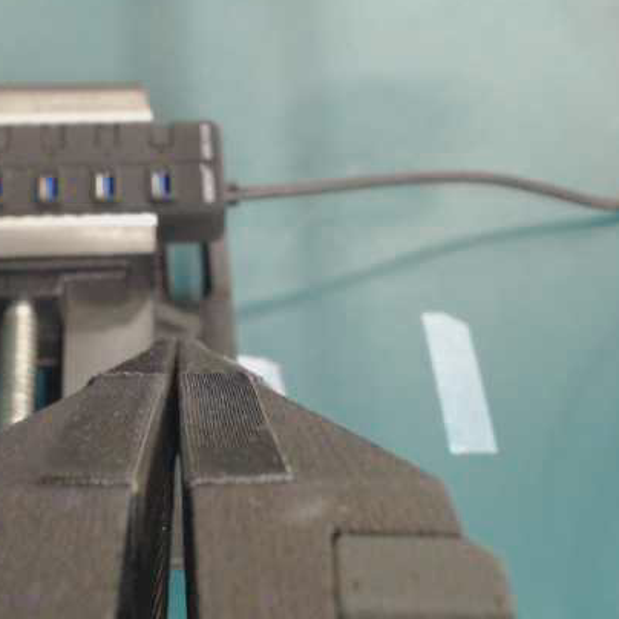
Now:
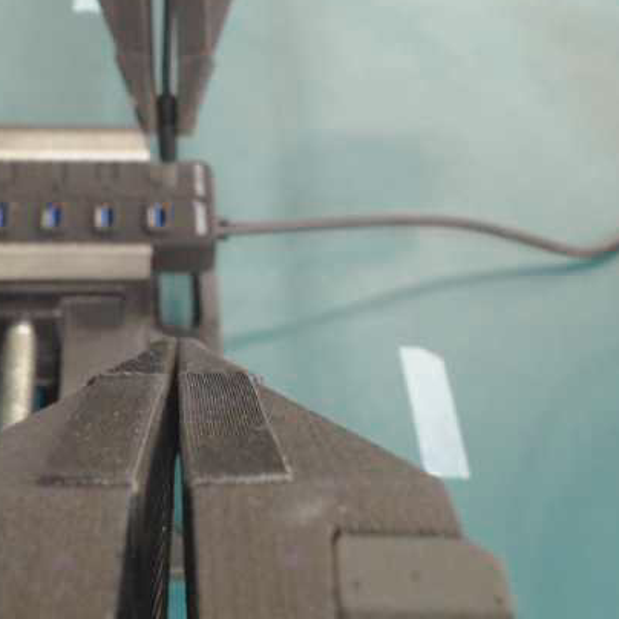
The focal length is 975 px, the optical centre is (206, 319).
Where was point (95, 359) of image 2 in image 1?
[99, 338]
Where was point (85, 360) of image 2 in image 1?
[88, 340]
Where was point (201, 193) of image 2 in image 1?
[208, 156]
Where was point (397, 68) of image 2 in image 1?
[415, 7]
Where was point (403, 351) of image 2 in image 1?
[426, 317]
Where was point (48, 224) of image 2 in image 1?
[45, 195]
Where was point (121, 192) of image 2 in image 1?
[123, 157]
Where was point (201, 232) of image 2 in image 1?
[209, 199]
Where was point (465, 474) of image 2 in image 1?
[492, 449]
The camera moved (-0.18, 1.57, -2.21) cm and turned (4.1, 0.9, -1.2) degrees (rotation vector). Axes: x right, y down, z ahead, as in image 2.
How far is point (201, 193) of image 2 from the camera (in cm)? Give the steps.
Match in image 1: (208, 156)
Lens distortion: small
Corrected for the turn = (208, 156) rotated by (-4.1, -0.9, 1.2) degrees = (195, 227)
Parallax in y = 227 - 193 = 34 px
Pixels from centre = 227 - 319 = -92 px
Depth = (focal length · move down - pixels from centre · move ahead) / parallax = (975 · 1.57 - (-92) · (-2.21)) / 34 = (1530.75 - 203.32) / 34 = 1327.43 / 34 = 39.0 cm
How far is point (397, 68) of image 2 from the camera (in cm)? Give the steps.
Match in image 1: (415, 7)
Lens distortion: small
Corrected for the turn = (415, 7) rotated by (-4.1, -0.9, 1.2) degrees = (401, 87)
Parallax in y = 87 - 68 = 19 px
Pixels from centre = 87 - 319 = -232 px
Depth = (focal length · move down - pixels from centre · move ahead) / parallax = (975 · 1.57 - (-232) · (-2.21)) / 19 = (1530.75 - 512.72) / 19 = 1018.03 / 19 = 53.6 cm
